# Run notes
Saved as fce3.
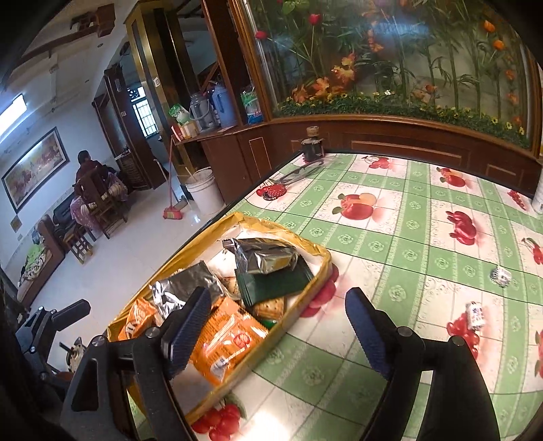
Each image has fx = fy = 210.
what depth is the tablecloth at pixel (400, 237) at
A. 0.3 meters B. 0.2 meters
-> A
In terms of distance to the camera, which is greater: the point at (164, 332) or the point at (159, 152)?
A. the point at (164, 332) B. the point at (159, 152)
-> B
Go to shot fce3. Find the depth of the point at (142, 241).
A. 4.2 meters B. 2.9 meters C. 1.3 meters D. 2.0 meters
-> D
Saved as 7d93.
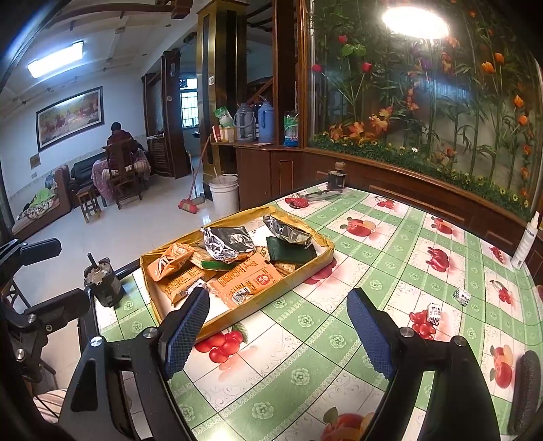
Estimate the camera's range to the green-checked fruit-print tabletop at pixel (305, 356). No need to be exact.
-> 0.2 meters
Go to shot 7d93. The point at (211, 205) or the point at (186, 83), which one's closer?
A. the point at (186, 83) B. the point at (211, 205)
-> B
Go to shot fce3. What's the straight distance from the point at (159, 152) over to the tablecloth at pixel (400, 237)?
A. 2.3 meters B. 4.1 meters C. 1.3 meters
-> B
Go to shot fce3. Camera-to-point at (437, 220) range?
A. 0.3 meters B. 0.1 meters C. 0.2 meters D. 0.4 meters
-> A
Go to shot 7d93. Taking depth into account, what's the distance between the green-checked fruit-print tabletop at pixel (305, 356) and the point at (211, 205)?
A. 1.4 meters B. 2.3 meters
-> B
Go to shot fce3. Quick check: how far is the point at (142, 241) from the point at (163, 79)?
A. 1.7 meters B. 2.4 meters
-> A
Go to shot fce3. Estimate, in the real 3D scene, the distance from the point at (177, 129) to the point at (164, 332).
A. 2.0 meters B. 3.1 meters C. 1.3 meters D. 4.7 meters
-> A
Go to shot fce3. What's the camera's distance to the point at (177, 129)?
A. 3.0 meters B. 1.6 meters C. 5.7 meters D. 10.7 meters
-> B
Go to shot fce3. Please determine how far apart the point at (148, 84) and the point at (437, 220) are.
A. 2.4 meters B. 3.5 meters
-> A
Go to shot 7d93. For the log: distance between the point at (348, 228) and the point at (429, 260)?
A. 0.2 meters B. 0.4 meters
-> A
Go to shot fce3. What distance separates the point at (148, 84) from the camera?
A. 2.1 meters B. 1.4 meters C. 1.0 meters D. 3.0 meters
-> B
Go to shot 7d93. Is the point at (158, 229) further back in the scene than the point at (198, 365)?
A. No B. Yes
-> B
